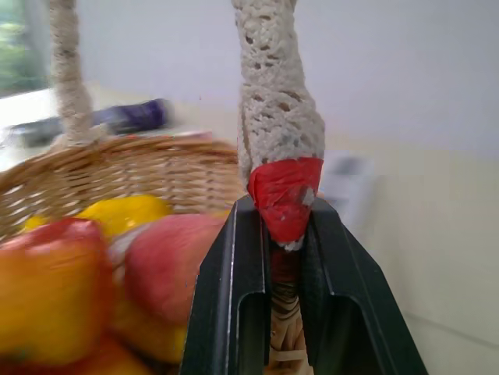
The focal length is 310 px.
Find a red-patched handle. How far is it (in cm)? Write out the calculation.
Position in the image: (282, 196)
Edges: (271, 236), (289, 159)
Span in the image = sqrt((289 - 271)^2 + (236 - 159)^2) = 79 px
Actual span: about 1.7 cm
Distance from the camera = focal length * actual span / span in the image = 310 * 1.7 / 79 = 6.7 cm
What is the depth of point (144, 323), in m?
0.139
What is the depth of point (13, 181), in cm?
20.9
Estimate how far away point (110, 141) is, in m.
0.240
